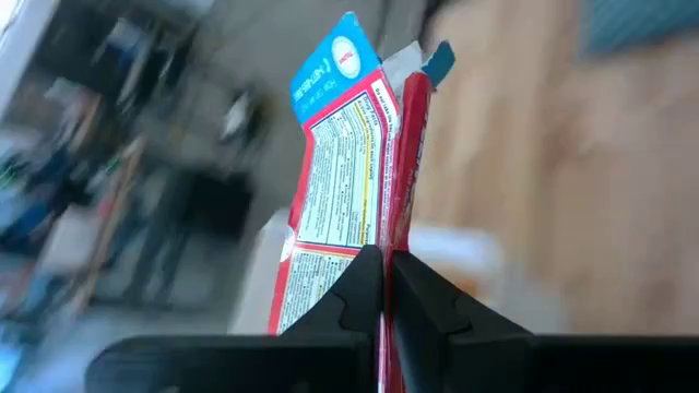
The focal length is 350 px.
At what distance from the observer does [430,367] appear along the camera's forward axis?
65mm

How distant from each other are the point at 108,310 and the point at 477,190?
8.620 feet

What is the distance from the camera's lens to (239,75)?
127.15 inches

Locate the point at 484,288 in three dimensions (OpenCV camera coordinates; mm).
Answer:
(165, 111, 441)

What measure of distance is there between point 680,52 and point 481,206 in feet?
0.930

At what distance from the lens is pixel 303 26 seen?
10.457 ft

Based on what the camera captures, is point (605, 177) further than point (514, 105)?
No

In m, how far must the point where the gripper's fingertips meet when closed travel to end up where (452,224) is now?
0.429

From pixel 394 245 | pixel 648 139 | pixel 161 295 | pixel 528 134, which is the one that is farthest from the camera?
pixel 161 295

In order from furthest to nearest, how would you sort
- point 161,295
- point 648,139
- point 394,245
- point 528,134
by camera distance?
1. point 161,295
2. point 528,134
3. point 648,139
4. point 394,245

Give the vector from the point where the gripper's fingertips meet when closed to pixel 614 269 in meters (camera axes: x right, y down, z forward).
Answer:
(0.267, 0.054, 0.261)

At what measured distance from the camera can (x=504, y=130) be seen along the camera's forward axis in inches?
20.52

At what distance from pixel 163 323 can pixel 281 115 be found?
1.803m

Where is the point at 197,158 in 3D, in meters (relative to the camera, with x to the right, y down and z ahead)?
(-1.273, -0.340, 2.882)

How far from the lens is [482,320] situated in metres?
0.062

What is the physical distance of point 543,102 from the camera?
0.497 metres

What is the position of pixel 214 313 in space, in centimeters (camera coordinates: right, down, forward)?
(-96.6, 79.4, 246.0)

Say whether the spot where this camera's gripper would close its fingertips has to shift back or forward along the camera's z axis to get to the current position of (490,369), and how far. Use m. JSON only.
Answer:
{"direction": "back", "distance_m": 0.067}

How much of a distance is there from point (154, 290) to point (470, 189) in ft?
8.288

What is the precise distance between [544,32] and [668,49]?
16.7 cm

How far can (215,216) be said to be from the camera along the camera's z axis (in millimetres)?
2710

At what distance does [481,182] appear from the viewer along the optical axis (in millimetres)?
511

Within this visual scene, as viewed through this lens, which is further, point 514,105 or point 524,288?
point 514,105

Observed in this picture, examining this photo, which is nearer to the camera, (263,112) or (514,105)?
(514,105)

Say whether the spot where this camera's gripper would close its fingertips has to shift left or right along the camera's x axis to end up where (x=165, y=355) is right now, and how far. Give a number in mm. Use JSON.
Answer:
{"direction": "left", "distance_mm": 29}

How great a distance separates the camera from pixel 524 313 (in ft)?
1.338

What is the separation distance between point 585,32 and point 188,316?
8.709 feet
